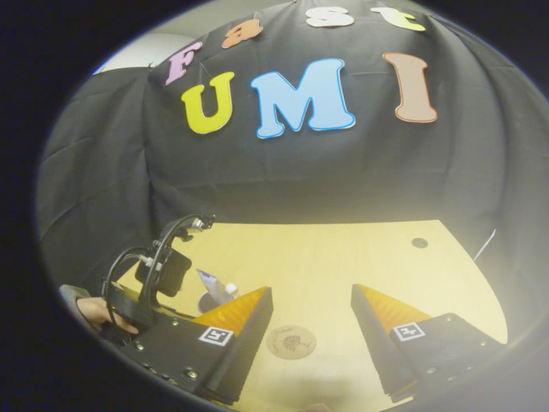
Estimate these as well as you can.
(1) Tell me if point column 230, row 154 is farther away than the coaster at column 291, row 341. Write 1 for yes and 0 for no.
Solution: 1
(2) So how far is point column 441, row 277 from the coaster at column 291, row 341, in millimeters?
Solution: 357
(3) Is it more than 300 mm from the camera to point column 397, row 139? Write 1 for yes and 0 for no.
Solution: 1
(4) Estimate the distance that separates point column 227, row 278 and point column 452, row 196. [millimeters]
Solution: 736
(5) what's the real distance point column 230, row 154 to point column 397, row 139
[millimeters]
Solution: 602
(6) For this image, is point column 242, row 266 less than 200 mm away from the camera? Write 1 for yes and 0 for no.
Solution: 0
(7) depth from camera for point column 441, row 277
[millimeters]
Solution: 248
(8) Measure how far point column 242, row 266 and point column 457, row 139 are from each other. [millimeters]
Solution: 776
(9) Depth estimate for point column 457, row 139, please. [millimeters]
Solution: 304
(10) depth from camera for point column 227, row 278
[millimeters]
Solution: 426
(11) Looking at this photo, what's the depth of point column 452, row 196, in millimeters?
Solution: 381
